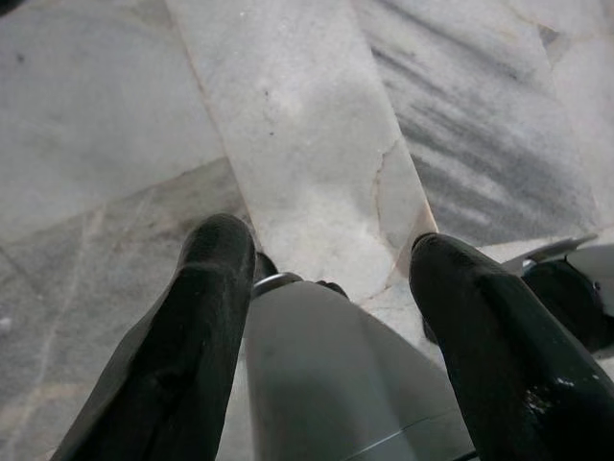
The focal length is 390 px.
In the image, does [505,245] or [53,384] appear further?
[505,245]

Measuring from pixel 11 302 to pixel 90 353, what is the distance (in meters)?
0.138

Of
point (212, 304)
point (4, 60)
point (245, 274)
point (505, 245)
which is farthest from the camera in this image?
point (505, 245)

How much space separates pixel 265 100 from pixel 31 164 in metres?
0.365

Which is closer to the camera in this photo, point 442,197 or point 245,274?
point 245,274

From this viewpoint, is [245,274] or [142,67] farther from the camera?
[142,67]

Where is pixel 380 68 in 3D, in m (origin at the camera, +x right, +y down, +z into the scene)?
(0.119, -0.273, 0.657)

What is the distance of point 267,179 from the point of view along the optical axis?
0.627 m

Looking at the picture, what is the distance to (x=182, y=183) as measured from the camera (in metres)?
0.608

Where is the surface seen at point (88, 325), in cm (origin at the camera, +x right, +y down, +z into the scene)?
(-33.8, 14.5, 59.2)

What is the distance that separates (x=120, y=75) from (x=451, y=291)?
2.150 feet

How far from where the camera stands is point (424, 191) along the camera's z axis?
0.669m

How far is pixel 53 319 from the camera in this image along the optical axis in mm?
586

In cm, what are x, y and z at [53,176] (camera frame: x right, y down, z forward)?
(-38.6, -8.1, 58.3)

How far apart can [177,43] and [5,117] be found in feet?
0.903

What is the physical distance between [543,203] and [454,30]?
0.349m

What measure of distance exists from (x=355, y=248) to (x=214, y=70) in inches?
14.35

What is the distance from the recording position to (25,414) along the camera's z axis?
58.4 cm

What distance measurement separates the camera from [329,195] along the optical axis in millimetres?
643

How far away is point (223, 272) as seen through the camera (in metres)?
0.073

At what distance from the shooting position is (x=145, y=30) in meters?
0.599

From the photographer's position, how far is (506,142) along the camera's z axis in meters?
0.695

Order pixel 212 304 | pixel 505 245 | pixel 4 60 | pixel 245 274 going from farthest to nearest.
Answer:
pixel 505 245 > pixel 4 60 > pixel 245 274 > pixel 212 304
